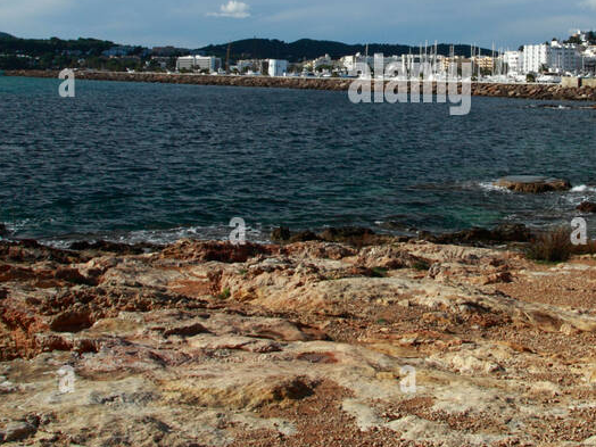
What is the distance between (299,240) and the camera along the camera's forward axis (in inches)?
888

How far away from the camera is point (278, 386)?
31.0 ft

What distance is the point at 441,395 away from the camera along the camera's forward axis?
9253 millimetres

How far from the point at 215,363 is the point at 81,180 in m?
26.2

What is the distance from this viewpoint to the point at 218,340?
11769 mm

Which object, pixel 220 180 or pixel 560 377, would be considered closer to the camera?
pixel 560 377

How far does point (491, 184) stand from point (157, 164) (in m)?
17.5

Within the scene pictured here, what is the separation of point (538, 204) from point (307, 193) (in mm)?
9599

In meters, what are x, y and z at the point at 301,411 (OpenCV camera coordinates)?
(0.09, 2.12, 9.00)

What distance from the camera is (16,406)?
961cm

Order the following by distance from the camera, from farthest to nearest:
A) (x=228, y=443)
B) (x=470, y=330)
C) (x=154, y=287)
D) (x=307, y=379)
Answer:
(x=154, y=287)
(x=470, y=330)
(x=307, y=379)
(x=228, y=443)

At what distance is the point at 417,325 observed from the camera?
1280 centimetres

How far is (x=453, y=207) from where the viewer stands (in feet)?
95.1

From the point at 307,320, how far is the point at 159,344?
8.90 ft

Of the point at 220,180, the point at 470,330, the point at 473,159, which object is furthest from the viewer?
the point at 473,159

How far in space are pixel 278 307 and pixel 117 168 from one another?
25.7m

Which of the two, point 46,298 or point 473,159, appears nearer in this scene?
point 46,298

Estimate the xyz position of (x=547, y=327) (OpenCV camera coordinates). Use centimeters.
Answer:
(423, 176, 1255)

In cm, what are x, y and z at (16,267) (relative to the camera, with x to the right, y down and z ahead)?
(-551, 81, 1625)

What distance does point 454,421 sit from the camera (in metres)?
8.45

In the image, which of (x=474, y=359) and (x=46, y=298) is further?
(x=46, y=298)

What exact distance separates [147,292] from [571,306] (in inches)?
312

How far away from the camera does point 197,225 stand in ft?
85.4
